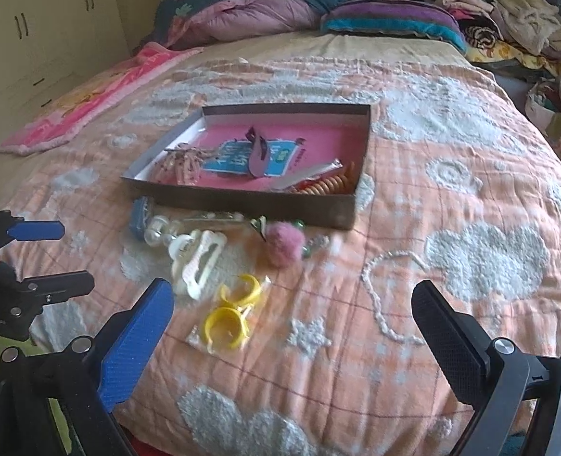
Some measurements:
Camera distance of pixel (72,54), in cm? Depth: 179.2 cm.
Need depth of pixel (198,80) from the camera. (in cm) It's roughly 73.1 cm from the lens.
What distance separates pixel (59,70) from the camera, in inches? Its depth is about 67.9 in.
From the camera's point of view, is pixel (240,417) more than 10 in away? No.
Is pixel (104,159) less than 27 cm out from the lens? No.
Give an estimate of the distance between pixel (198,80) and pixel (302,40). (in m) That's roughly 0.559 m.
